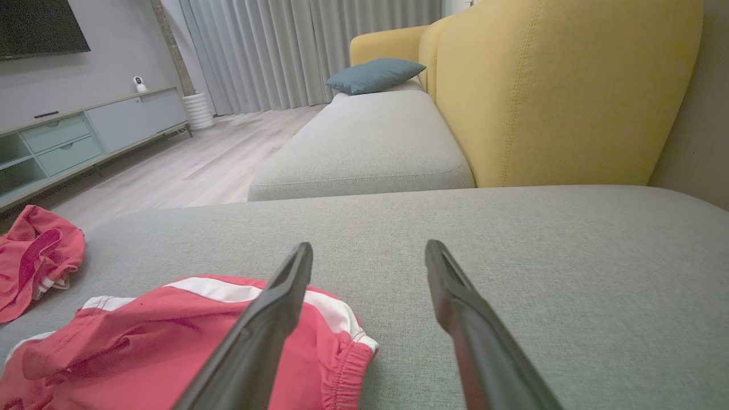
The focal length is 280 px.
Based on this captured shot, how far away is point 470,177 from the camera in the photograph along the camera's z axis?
65.0cm

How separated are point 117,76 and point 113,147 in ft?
2.894

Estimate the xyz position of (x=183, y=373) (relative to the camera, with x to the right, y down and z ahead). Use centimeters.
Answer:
(-12.6, 10.1, 19.1)

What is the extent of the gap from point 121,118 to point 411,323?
2865 mm

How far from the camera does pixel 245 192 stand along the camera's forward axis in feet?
4.897

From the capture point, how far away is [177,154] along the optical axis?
7.759 ft

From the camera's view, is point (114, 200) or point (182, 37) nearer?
point (114, 200)

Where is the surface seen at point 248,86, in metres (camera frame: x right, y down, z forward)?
(-1.512, -1.821, 3.586)

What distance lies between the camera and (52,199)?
1829 millimetres

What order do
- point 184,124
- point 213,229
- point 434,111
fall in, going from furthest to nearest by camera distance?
point 184,124 → point 434,111 → point 213,229

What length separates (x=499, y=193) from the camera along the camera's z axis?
0.423 m

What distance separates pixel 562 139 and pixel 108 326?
0.655 meters

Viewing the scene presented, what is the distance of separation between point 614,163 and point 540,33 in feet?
0.882

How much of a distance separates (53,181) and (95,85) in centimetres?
109.4

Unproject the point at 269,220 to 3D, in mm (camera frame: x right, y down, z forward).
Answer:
(-146, -12, 430)

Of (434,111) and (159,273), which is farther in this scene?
(434,111)

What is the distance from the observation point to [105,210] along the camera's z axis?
60.03 inches

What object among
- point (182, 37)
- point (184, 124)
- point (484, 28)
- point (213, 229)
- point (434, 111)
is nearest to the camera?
point (213, 229)

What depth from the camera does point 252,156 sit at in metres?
2.028

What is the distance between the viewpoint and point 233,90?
11.901 ft

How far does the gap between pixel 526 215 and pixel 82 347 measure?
45.8 cm

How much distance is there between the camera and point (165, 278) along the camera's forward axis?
1.100 feet
